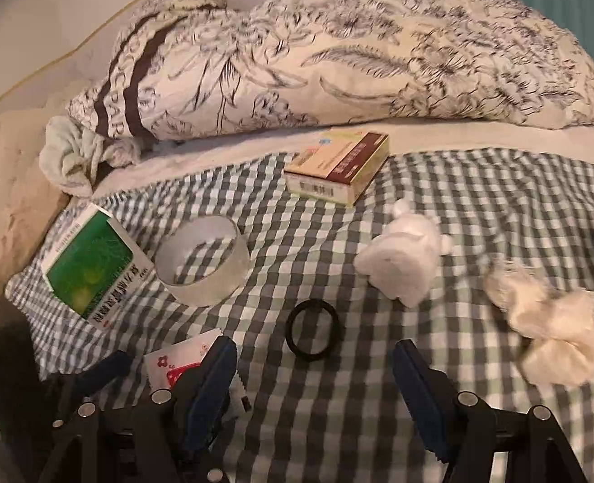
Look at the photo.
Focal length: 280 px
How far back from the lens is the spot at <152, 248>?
I'd estimate 10.9 in.
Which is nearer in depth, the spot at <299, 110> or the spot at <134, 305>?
Looks like the spot at <134, 305>.
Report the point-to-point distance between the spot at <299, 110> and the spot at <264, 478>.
Somewhere around 14.7 in.
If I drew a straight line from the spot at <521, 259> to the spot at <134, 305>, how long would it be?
Approximately 12.9 in.
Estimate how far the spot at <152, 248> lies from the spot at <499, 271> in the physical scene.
About 12.3 in.
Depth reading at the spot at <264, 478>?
I'd say 4.3 in.
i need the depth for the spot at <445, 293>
It's about 6.3 in away.
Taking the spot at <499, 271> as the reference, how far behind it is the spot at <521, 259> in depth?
Just about 1.0 in.
